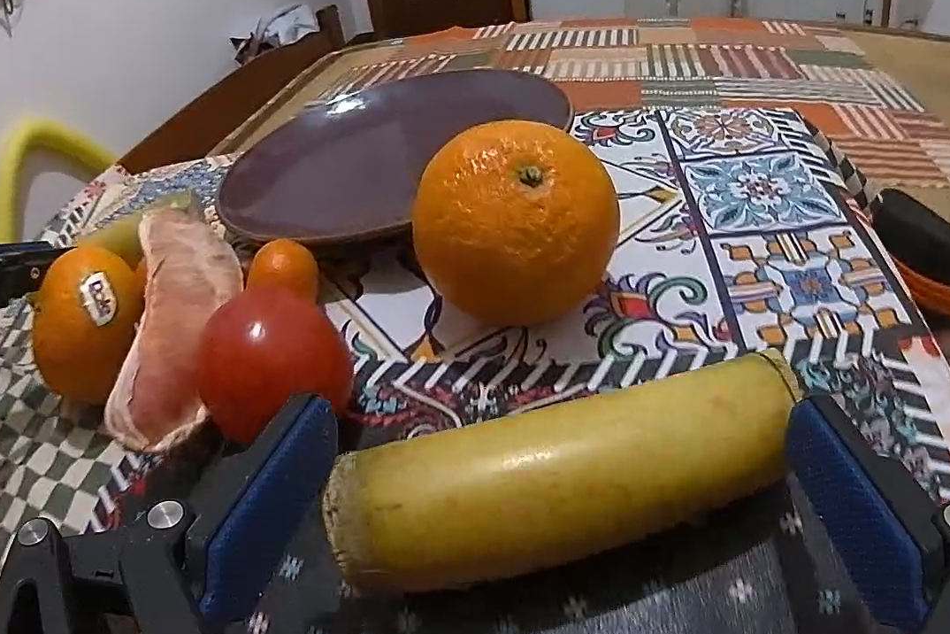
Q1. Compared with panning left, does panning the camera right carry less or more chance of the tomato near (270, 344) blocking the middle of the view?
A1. less

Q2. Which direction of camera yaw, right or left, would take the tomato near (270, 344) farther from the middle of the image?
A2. right

